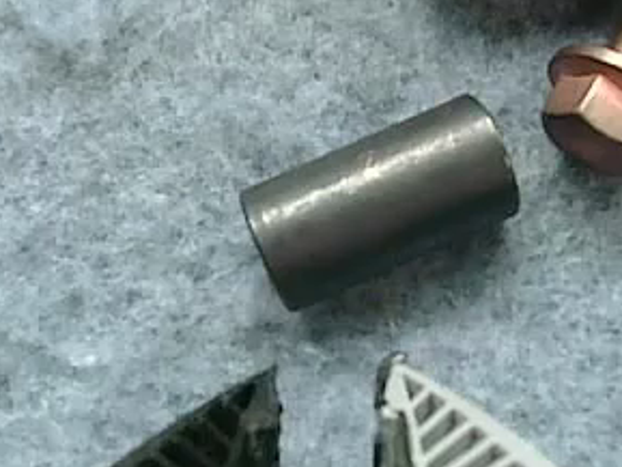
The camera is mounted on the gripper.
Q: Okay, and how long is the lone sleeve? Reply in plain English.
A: Maybe 3.4 centimeters.
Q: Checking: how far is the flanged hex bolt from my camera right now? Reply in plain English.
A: Approximately 12.4 centimeters.
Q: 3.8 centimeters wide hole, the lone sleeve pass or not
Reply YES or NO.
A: YES
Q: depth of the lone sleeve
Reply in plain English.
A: I'd estimate 12.5 centimeters.
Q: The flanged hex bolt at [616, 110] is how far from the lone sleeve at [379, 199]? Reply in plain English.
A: I get 3.2 centimeters.
